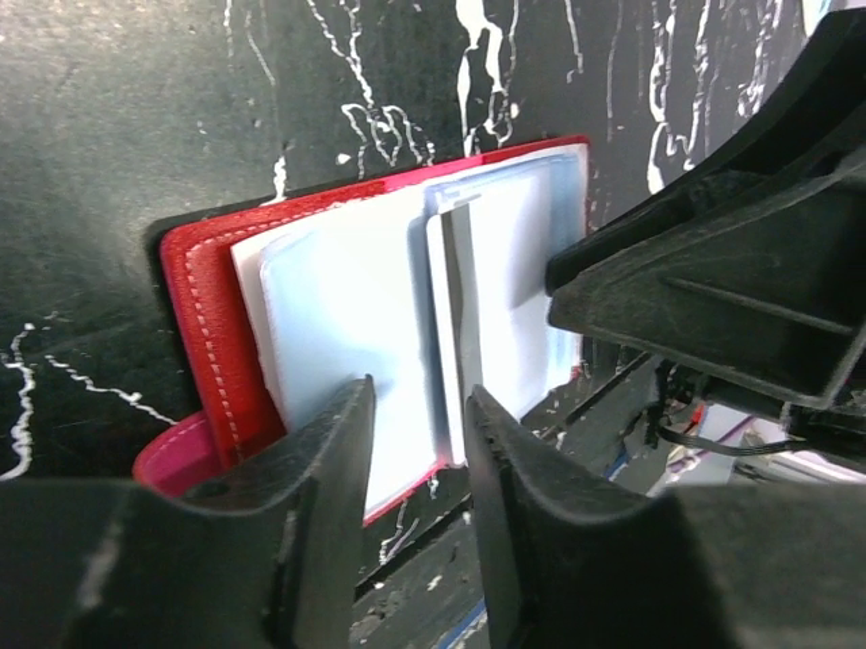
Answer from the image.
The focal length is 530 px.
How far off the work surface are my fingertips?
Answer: 1.7 cm
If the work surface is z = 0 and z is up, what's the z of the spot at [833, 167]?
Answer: 8.9 cm
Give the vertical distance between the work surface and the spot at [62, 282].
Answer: 0.0 cm
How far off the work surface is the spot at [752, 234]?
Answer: 7.5 cm
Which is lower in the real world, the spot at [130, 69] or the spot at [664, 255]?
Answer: The spot at [130, 69]
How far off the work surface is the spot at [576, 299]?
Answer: 3.5 cm
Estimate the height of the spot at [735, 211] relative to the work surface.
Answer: 7.1 cm
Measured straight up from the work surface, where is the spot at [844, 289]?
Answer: 9.7 cm
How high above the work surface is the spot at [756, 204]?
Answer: 7.5 cm
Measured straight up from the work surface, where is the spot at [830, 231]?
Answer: 9.1 cm
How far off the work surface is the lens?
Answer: 11.0 cm
